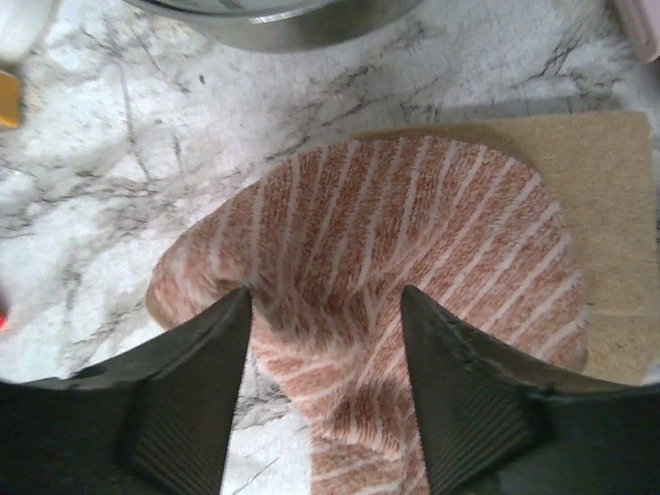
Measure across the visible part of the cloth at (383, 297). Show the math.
Physical span ≈ 15.4 cm
Edge pixels: (280, 384), (534, 171)
Span in the image = √((534 - 280)² + (384 - 171)²) = 331 px
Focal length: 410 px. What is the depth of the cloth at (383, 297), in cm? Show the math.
Distance = focal length × physical span / span in the image = 410 × 15.4 / 331 = 19.1 cm
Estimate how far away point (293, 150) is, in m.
0.256
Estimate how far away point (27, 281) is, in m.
0.298
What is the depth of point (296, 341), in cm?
16.2
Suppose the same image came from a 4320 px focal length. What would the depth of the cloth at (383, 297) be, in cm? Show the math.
Distance = focal length × physical span / span in the image = 4320 × 15.4 / 331 = 201.0 cm
